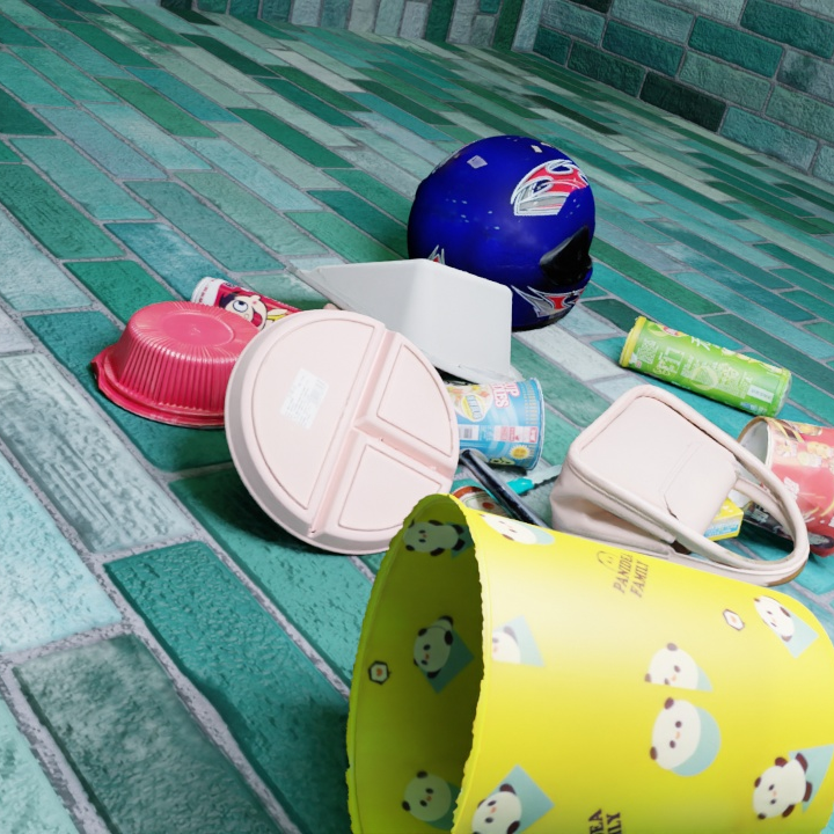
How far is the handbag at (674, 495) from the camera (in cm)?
99.9
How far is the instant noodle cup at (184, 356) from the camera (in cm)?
108.8
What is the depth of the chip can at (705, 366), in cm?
141.2
